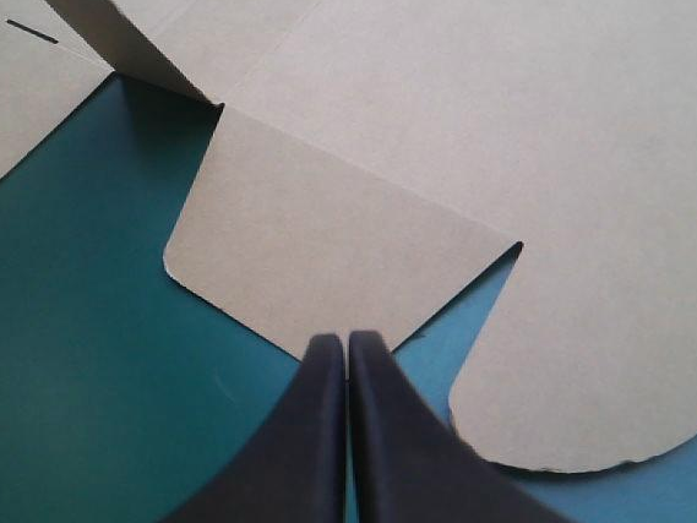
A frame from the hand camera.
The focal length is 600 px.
Which is the far one, pixel [663, 386] or pixel [235, 113]?
pixel [235, 113]
Depth reading at pixel [441, 354]?
27 cm
Pixel [235, 333] closer than pixel [501, 14]? Yes or no?
yes
depth check: pixel [363, 20] vs pixel [156, 365], which is farther
pixel [363, 20]
How far from pixel [363, 20] is pixel [235, 113]?
10 cm
